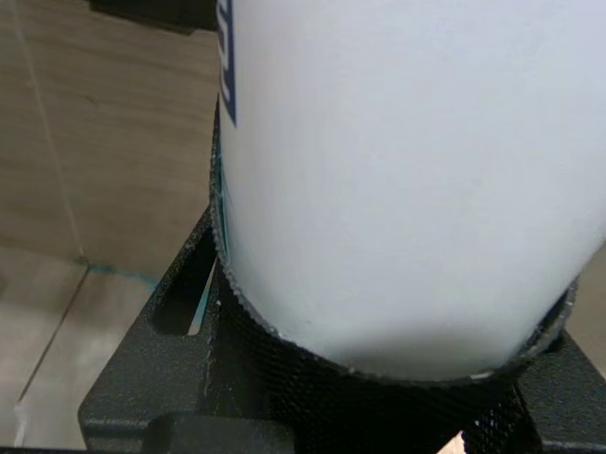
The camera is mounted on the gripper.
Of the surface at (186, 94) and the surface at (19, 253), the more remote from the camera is the surface at (19, 253).
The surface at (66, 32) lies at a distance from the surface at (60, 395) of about 308 mm.
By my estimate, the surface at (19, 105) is 324 mm from the camera.
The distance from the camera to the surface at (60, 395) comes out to 406 mm.
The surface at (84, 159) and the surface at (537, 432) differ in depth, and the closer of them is the surface at (537, 432).
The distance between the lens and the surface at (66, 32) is 275 mm.
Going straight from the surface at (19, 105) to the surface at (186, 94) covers 131 mm.
